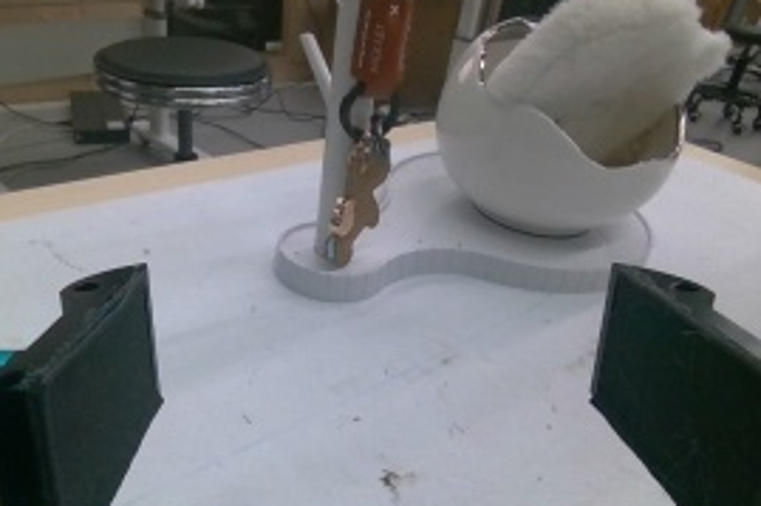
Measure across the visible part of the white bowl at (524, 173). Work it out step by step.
Physical size: about 12.5 cm
Edge pixels: (447, 84), (648, 200)
Size in pixels = sqrt((648 - 447)^2 + (200 - 84)^2) = 232 px
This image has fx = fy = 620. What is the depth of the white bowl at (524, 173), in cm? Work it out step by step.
Distance from the camera = focal length * physical size / size in pixels = 620 * 12.5 / 232 = 33.4 cm
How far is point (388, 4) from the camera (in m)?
0.236
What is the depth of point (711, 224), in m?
0.434
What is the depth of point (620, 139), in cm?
34.9
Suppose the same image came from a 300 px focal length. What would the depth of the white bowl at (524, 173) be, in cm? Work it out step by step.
Distance from the camera = focal length * physical size / size in pixels = 300 * 12.5 / 232 = 16.2 cm
